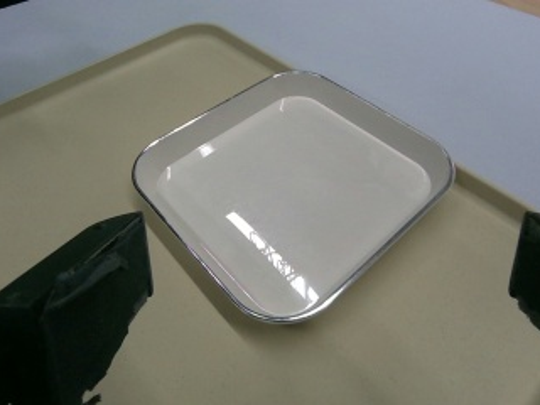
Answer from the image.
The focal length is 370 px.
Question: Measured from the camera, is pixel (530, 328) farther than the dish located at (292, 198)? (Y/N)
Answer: N

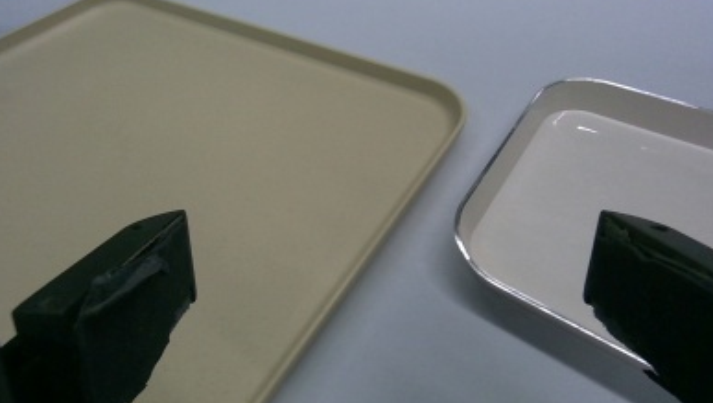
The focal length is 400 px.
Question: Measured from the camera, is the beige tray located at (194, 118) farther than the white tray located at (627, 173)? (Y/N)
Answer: Y

